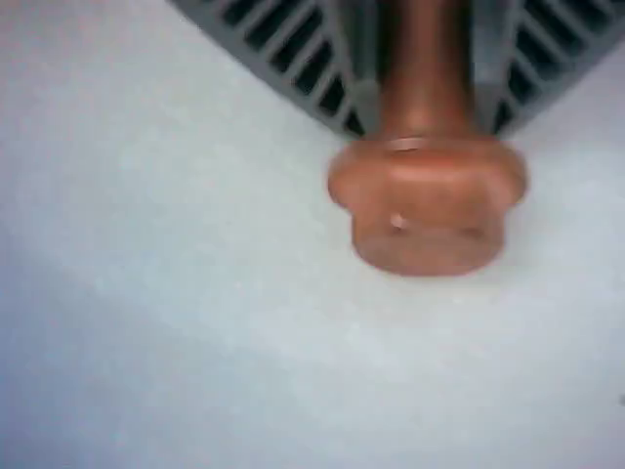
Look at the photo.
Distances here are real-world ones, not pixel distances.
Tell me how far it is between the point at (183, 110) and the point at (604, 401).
Approx. 16.0 cm.

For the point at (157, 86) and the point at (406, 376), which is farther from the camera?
The point at (406, 376).

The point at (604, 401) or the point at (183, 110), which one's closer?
The point at (183, 110).

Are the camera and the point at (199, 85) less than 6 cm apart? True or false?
False.

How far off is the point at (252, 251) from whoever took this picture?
Approx. 13.8 cm.

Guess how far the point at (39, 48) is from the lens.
Approx. 12.1 cm.

